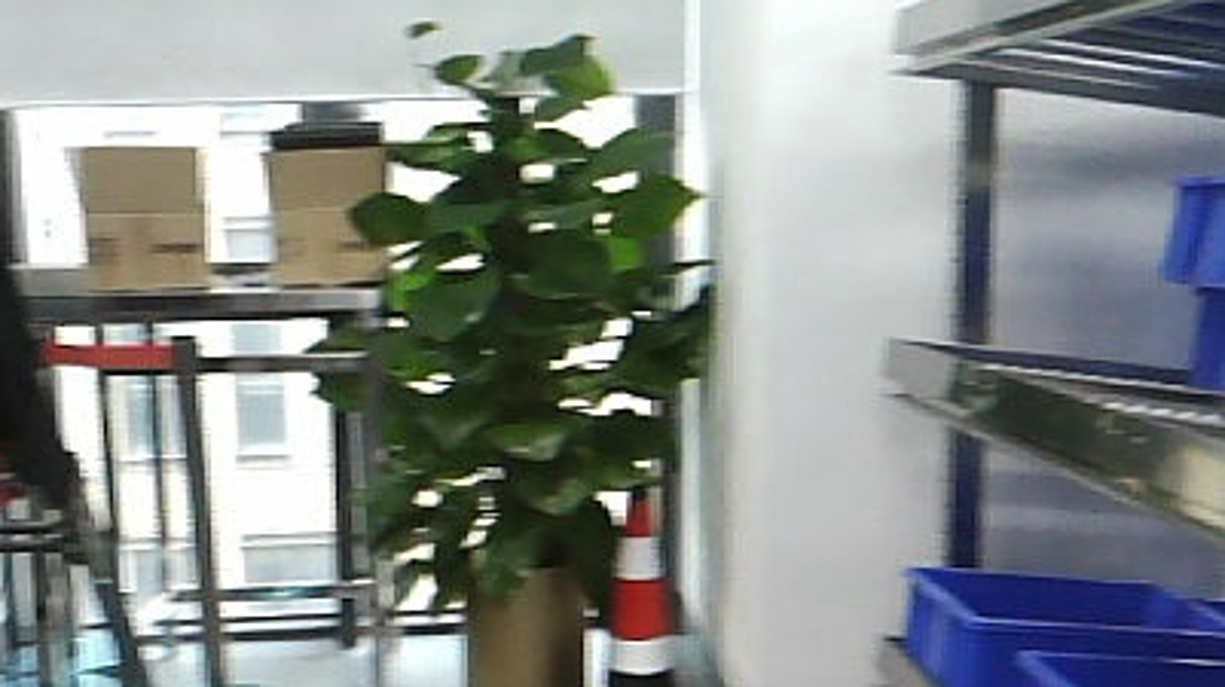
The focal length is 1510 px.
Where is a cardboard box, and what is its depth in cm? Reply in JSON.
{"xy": [135, 248], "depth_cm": 287.3}
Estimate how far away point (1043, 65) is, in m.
2.168
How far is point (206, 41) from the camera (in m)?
3.025
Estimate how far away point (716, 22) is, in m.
2.845
